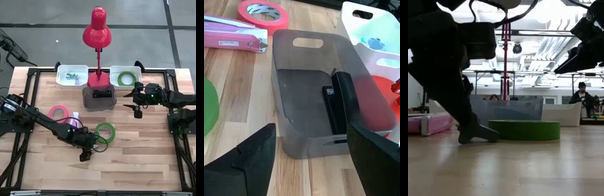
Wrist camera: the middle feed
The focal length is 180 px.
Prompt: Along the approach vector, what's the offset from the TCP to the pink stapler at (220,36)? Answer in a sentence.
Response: Only counting the approach direction, the pink stapler at (220,36) is forward of the fingertip plane by 25.4 centimeters.

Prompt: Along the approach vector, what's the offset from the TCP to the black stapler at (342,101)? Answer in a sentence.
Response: Only counting the approach direction, the black stapler at (342,101) is forward of the fingertip plane by 16.0 centimeters.

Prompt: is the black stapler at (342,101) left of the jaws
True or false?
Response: false

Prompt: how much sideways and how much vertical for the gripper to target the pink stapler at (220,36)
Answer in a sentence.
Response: The lateral and vertical move bringing the gripper in line with the pink stapler at (220,36) is 15.1 centimeters to the left and 4.6 centimeters up.

